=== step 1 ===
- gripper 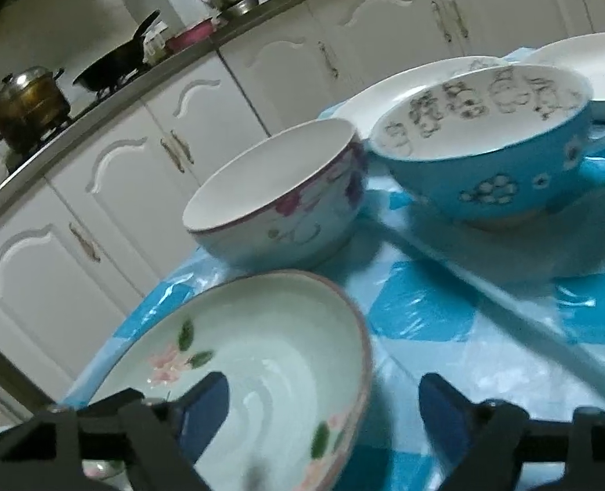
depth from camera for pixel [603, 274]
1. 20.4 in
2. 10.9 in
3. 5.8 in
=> 3. 5.8 in
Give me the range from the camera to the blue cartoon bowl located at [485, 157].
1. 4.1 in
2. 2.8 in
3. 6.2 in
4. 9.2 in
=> 3. 6.2 in
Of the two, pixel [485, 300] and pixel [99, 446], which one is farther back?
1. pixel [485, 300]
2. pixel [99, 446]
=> 1. pixel [485, 300]
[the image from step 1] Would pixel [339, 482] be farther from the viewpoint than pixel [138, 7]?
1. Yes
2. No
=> 2. No
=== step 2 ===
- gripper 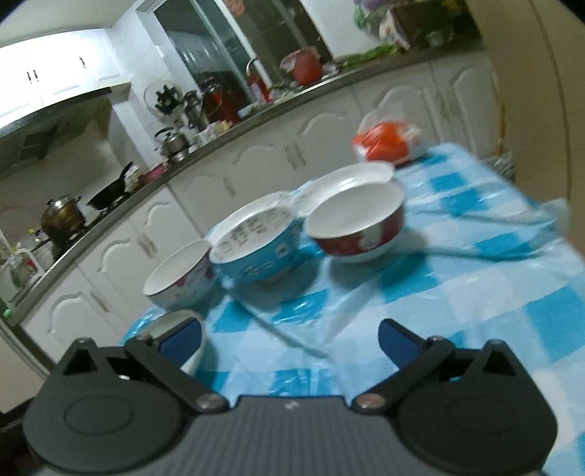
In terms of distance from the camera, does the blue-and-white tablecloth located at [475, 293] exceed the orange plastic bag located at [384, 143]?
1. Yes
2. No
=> 2. No
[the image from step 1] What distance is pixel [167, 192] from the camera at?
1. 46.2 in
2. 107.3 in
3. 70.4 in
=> 1. 46.2 in
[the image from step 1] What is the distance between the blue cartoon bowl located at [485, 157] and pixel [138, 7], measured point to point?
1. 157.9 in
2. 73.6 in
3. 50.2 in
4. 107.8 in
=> 2. 73.6 in
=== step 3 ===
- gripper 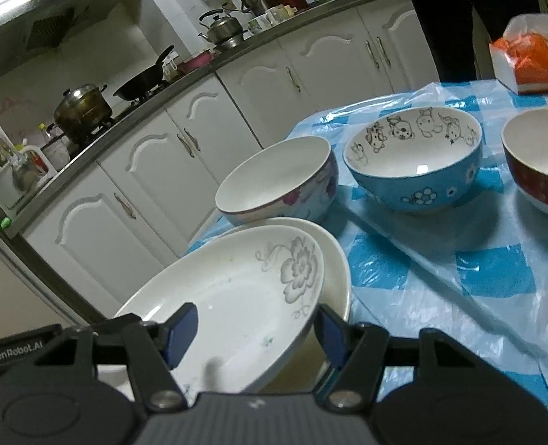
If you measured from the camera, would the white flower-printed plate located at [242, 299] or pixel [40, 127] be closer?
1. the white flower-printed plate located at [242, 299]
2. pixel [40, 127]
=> 1. the white flower-printed plate located at [242, 299]
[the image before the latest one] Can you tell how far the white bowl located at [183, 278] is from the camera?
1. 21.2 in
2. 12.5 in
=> 2. 12.5 in
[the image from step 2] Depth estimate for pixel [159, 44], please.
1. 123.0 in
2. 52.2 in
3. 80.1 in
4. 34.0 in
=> 2. 52.2 in
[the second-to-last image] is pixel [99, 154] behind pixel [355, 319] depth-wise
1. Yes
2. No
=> 1. Yes
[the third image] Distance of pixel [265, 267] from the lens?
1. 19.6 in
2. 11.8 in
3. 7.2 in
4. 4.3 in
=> 3. 7.2 in
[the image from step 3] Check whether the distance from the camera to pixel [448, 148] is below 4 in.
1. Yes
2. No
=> 2. No
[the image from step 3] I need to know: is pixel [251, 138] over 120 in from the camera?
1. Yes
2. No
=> 2. No
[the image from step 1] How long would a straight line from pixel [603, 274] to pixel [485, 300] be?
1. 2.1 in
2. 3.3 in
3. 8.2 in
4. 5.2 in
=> 1. 2.1 in
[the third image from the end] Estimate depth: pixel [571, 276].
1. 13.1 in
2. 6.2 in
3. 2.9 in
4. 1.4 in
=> 2. 6.2 in
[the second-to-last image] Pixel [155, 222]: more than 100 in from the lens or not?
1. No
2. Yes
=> 1. No
